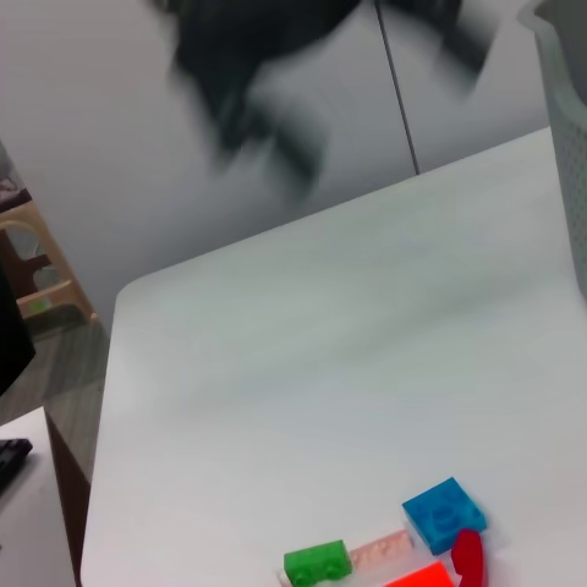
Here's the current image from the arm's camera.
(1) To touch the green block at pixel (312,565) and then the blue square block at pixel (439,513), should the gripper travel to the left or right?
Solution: Right.
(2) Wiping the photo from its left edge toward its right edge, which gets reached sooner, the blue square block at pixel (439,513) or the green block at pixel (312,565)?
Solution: The green block.
